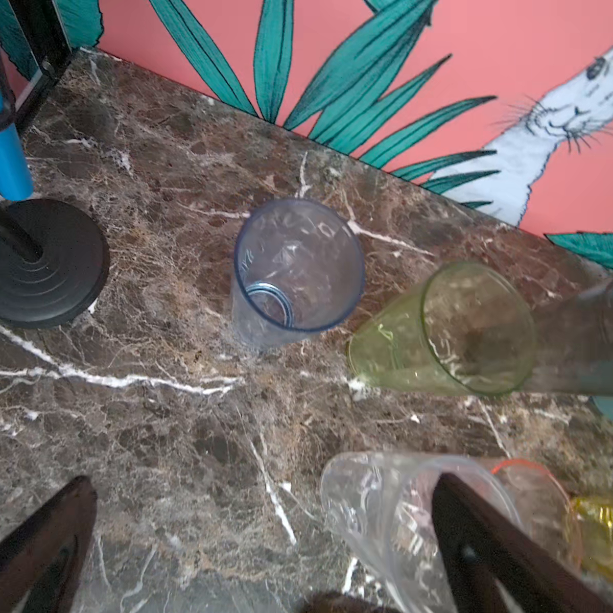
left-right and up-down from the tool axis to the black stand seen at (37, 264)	Left by 18.9cm, down by 2.3cm.
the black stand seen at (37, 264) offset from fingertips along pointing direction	21.9cm.
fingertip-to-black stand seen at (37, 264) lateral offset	Left by 18.9cm.
